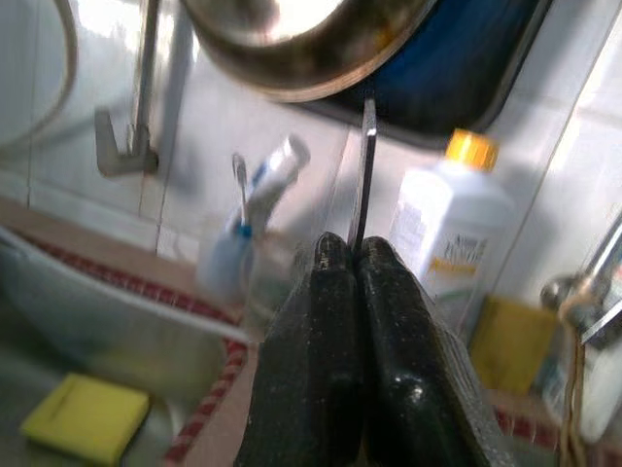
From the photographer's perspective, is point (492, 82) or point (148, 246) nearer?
point (492, 82)

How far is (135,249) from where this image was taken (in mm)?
476

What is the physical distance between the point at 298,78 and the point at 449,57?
128 mm

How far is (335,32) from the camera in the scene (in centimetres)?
30.4

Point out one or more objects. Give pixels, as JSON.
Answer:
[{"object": "thin metal strip", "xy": [362, 165]}]

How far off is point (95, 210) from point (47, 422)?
0.786ft

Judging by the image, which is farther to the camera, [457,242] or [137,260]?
[137,260]

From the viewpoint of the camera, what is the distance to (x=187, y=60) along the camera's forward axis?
1.377 feet

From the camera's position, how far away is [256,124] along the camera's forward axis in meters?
0.420

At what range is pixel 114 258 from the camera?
445 mm

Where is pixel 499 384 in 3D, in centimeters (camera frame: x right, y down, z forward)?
(19.2, 15.8, 39.5)

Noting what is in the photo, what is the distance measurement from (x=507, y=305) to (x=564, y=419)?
112 mm

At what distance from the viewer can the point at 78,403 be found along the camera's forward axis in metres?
0.402

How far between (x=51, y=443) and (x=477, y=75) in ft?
1.696

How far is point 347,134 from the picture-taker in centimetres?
40.3

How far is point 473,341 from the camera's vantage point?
1.292 feet

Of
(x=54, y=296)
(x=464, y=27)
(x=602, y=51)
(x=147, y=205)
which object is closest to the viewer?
(x=464, y=27)

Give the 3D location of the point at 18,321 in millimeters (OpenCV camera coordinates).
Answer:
(-327, 103, 433)
